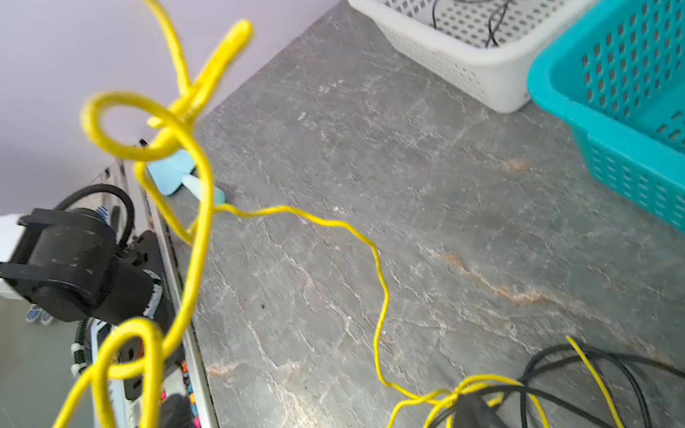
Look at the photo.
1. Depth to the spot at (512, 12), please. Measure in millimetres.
It's roughly 427 millimetres from the lens.
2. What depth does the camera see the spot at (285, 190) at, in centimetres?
I'd say 44.7 centimetres.
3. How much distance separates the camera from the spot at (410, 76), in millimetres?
455 millimetres from the camera.
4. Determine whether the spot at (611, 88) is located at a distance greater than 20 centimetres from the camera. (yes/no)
yes
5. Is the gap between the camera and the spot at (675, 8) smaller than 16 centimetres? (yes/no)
no
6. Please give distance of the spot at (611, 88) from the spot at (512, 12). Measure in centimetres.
Close to 18.9 centimetres.
